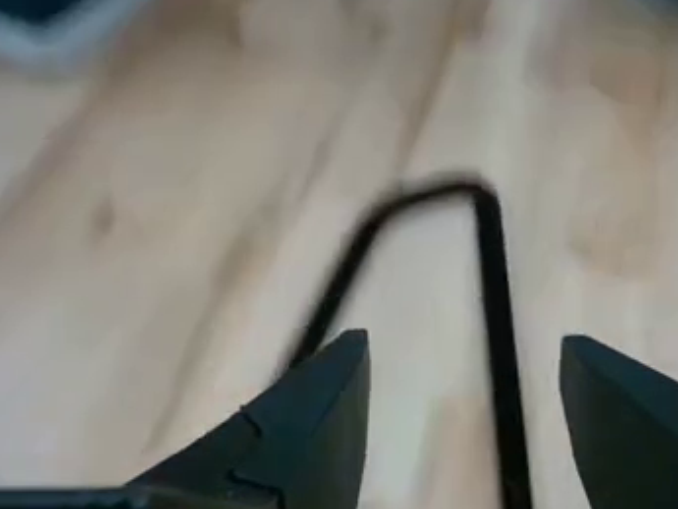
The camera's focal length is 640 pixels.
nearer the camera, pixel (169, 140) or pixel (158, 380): pixel (158, 380)
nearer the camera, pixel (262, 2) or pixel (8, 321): pixel (8, 321)
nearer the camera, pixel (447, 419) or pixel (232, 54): pixel (447, 419)
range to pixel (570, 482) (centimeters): 30
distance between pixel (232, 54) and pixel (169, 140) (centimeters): 9
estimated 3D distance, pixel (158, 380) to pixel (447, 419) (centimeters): 14
